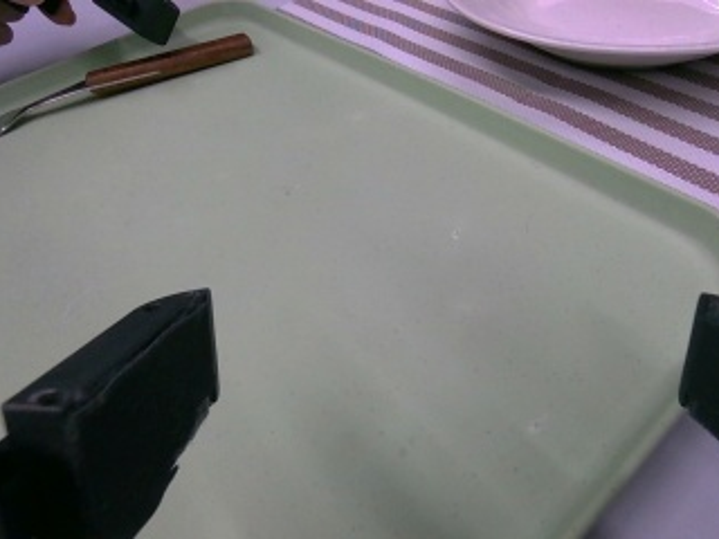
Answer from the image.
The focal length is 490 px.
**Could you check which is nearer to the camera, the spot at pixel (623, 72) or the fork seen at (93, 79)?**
spot at pixel (623, 72)

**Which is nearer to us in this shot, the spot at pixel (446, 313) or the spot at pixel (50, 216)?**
spot at pixel (446, 313)

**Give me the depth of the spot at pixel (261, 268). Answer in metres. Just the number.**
0.192

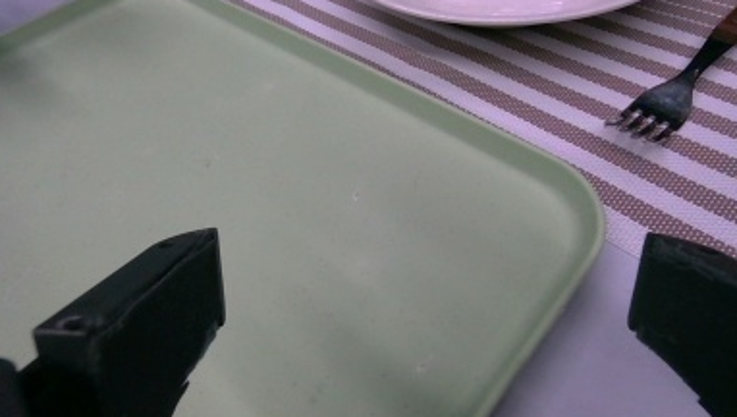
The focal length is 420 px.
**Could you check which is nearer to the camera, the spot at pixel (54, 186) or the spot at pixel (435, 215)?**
spot at pixel (435, 215)

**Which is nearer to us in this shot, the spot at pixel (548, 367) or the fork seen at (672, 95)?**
spot at pixel (548, 367)

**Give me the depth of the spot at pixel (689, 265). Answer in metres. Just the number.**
0.072

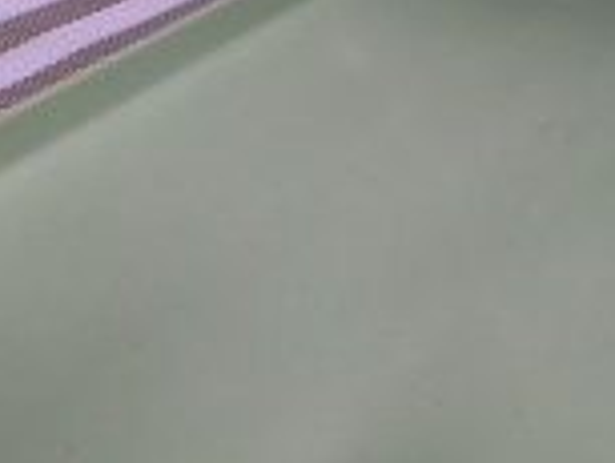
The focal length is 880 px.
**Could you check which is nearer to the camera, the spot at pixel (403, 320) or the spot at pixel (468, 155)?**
spot at pixel (403, 320)

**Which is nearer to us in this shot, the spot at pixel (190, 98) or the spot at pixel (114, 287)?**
spot at pixel (114, 287)

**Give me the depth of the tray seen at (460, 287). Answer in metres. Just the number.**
0.216

